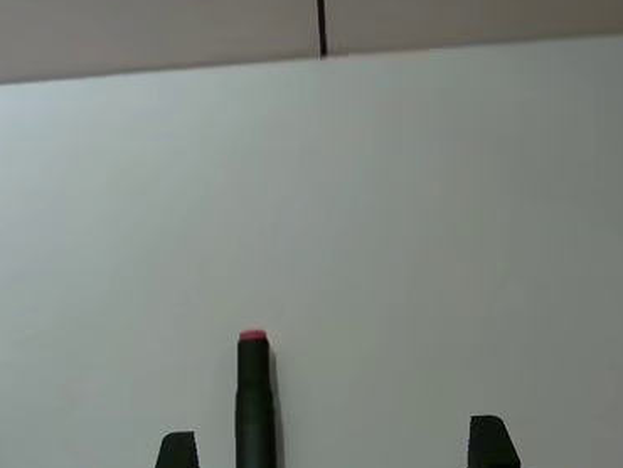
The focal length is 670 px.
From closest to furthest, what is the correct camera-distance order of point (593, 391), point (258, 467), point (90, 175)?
point (258, 467) < point (593, 391) < point (90, 175)

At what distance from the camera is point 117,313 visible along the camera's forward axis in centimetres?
36.2

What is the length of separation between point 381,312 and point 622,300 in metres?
0.13

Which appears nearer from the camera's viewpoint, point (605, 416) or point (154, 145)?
point (605, 416)

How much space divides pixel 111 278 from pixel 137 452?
110 mm

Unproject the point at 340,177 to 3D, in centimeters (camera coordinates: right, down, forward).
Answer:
(1.9, -3.6, 42.6)

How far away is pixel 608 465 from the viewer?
11.66 inches

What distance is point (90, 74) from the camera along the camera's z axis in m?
0.48

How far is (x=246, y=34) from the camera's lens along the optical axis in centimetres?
46.0

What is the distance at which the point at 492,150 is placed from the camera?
0.44 metres

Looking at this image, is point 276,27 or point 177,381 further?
point 276,27

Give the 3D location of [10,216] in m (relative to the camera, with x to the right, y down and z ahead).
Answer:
(-0.187, -0.011, 0.413)

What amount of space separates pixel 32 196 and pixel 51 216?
0.074 ft

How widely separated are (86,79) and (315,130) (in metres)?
0.17

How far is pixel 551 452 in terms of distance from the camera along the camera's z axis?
0.30 m

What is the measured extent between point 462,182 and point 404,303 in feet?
0.34

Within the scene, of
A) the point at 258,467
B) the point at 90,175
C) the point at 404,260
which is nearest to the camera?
the point at 258,467

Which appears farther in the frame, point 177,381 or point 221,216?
point 221,216

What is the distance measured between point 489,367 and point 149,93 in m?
0.30

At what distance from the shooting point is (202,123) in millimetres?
453

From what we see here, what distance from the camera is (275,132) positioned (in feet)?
1.48

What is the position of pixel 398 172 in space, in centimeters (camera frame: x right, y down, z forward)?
(5.6, -4.0, 42.9)

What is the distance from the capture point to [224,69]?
47.7 centimetres
